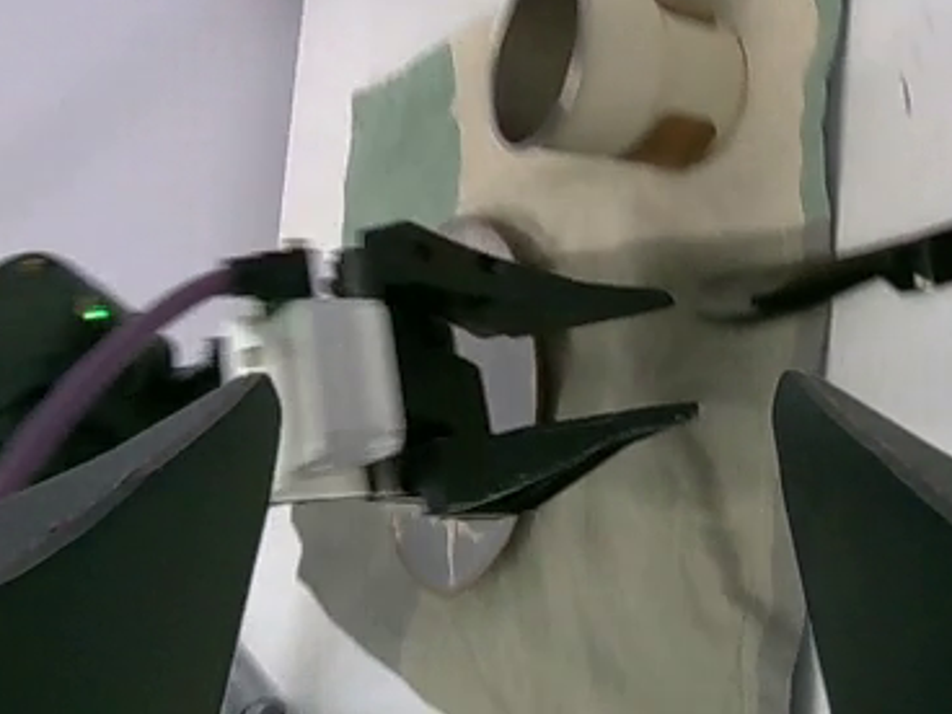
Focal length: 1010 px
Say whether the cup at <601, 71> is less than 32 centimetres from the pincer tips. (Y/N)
Y
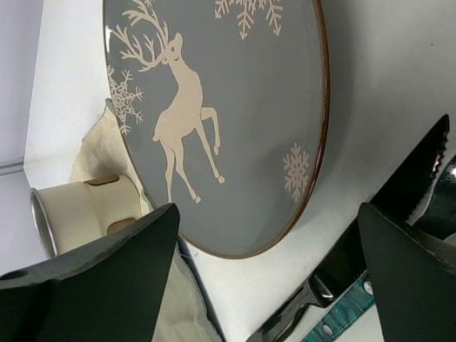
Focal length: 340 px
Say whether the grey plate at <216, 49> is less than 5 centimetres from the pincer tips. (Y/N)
N
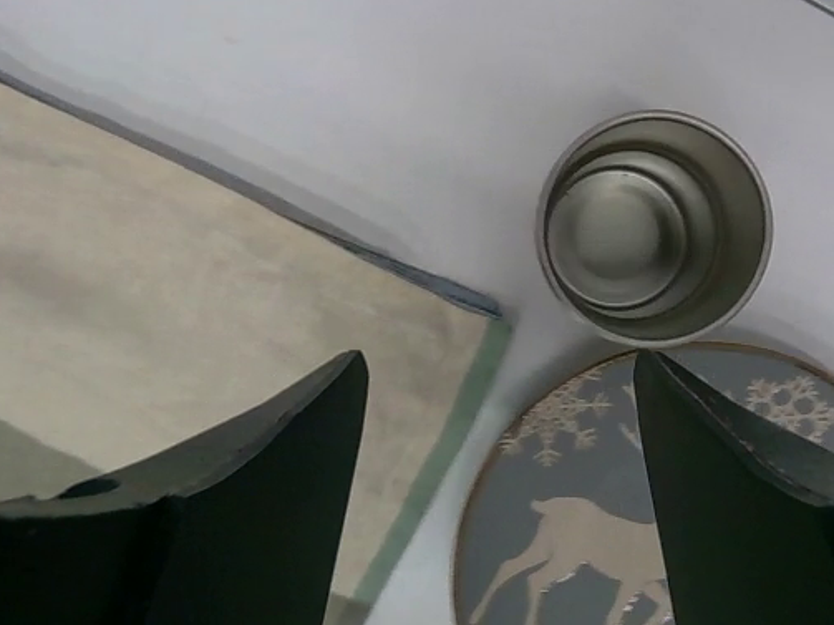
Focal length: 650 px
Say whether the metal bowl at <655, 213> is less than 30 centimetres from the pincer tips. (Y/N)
Y
